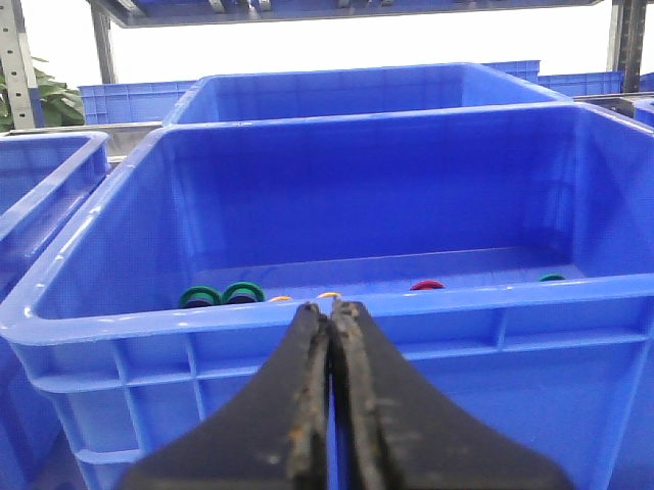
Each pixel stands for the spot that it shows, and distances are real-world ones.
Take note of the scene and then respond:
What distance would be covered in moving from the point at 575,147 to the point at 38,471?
1.699 feet

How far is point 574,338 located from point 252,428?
200 millimetres

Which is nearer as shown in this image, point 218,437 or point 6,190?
point 218,437

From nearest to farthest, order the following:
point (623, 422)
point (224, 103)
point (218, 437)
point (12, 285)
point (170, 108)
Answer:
point (218, 437), point (623, 422), point (12, 285), point (224, 103), point (170, 108)

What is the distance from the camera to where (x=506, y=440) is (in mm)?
62

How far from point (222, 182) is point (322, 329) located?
1.355ft

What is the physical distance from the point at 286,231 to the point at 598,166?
0.308 meters

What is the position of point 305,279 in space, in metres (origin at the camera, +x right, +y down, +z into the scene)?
(-0.024, 0.059, 0.521)

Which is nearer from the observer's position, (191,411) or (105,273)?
(191,411)

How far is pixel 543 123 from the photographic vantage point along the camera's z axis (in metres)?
0.501

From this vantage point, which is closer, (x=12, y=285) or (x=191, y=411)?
(x=191, y=411)

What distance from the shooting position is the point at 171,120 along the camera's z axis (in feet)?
1.714

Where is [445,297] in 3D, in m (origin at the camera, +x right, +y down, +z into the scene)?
(0.049, 0.032, 0.212)

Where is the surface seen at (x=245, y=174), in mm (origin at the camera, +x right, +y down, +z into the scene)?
(-82, -48, 499)

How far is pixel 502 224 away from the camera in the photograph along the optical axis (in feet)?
1.803

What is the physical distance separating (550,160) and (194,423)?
0.439m

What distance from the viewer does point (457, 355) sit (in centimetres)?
22.1

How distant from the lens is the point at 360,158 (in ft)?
1.649

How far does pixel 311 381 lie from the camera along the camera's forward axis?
0.080 metres

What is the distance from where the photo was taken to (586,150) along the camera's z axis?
1.602ft

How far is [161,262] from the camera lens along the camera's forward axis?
0.423 m

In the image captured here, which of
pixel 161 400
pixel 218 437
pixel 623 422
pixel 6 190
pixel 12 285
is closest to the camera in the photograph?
pixel 218 437

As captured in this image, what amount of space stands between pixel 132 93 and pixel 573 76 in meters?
1.550
